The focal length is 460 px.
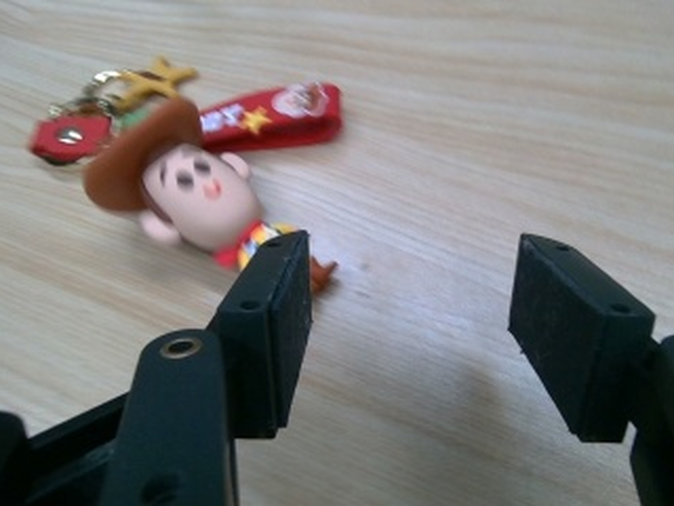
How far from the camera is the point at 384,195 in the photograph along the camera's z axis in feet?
0.496

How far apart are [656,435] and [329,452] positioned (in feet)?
0.241

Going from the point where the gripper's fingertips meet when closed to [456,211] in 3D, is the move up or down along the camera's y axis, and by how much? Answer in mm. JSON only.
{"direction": "up", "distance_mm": 20}

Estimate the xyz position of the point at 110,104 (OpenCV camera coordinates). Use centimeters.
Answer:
(-8.6, -5.6, 18.1)

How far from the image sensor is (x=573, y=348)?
0.240 feet

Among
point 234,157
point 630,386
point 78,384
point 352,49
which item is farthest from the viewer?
point 352,49

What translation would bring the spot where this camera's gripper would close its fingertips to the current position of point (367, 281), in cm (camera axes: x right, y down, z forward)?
(-0.9, 0.2, 2.5)

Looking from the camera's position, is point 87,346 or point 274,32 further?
point 274,32

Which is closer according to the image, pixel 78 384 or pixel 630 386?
pixel 630 386

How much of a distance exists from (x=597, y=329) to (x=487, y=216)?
8.0cm

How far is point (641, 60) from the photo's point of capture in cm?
17.5

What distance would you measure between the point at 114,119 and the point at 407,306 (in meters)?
0.129

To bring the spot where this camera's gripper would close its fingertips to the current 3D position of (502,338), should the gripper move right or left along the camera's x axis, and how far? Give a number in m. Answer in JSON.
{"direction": "right", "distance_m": 0.028}

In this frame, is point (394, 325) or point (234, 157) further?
point (234, 157)

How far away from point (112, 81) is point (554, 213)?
0.177m

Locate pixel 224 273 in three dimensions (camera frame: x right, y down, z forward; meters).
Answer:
(-0.034, 0.006, 0.142)

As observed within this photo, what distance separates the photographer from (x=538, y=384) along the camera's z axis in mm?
116

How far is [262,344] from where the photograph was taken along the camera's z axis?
72 mm

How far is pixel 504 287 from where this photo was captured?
0.429 ft

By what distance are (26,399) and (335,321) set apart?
8.4 cm

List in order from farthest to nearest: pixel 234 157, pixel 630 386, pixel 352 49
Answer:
pixel 352 49, pixel 234 157, pixel 630 386

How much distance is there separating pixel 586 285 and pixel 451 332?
0.181ft

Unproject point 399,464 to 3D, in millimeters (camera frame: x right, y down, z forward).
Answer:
(15, 51, 110)

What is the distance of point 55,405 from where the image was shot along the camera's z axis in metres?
0.126

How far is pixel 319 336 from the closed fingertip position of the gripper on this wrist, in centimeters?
3.3

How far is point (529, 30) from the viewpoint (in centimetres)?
18.9

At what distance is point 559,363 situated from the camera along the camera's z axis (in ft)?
0.255
